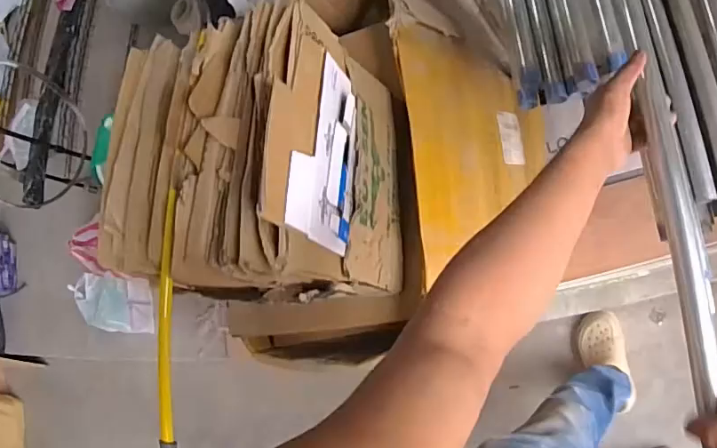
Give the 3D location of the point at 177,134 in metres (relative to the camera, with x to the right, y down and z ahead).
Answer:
(-0.256, -0.111, 0.725)

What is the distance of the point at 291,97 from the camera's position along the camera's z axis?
62.2cm

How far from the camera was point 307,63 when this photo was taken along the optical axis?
0.663 meters

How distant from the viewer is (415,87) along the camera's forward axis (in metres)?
0.871

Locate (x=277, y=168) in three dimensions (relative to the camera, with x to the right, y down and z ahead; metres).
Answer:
(-0.089, -0.056, 0.588)

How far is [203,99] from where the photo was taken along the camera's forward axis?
2.278ft

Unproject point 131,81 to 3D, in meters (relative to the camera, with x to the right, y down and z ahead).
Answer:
(-0.381, -0.203, 0.812)

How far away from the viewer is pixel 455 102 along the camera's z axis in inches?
36.39

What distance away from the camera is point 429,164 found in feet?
2.807

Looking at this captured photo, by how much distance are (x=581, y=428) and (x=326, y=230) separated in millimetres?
519

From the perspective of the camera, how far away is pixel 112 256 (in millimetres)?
762

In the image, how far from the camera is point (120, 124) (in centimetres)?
79.7

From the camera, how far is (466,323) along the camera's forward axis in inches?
15.73
